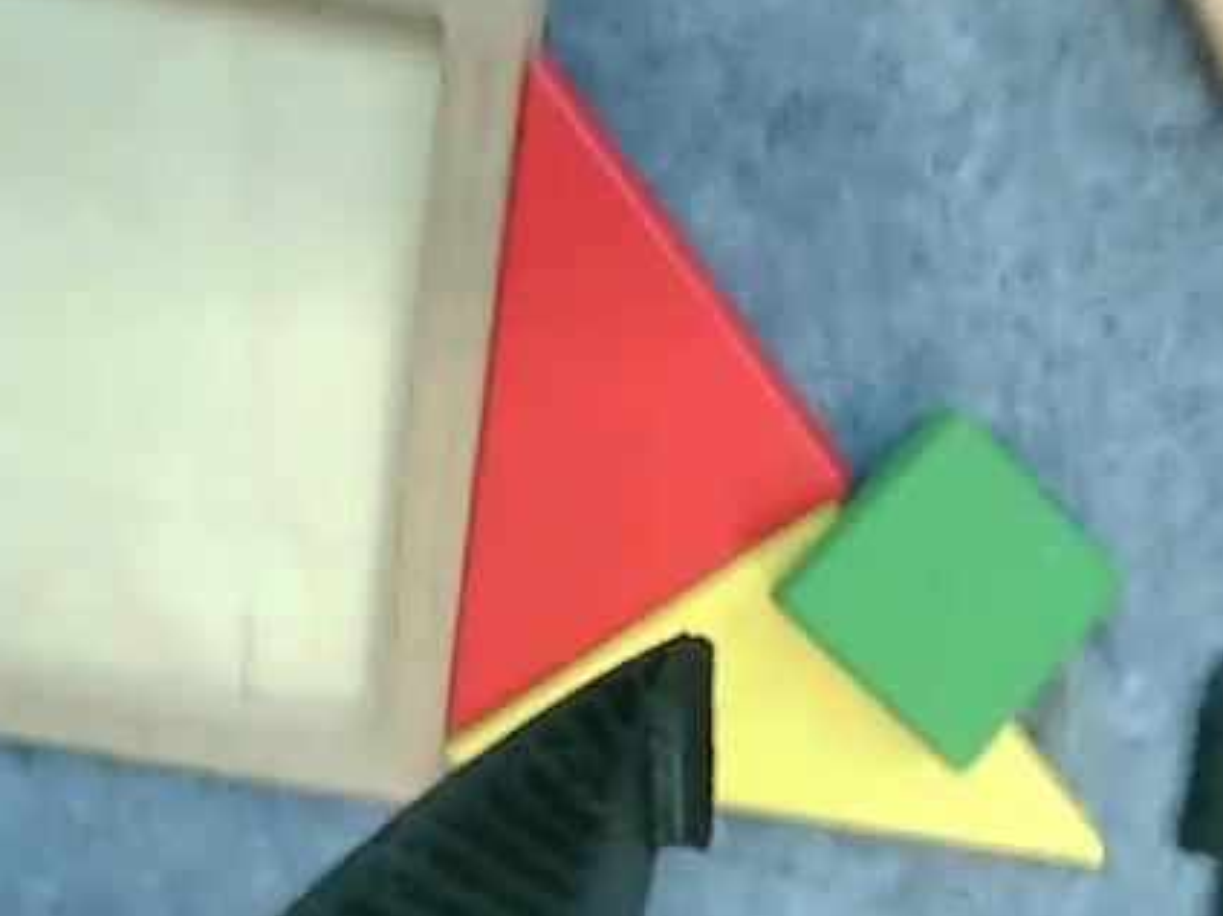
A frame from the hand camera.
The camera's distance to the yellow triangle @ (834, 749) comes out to 7.1 inches.
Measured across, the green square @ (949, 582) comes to 1.3 inches.
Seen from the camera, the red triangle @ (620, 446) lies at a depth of 6.7 inches.
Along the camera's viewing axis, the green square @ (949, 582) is 6.4 inches out.
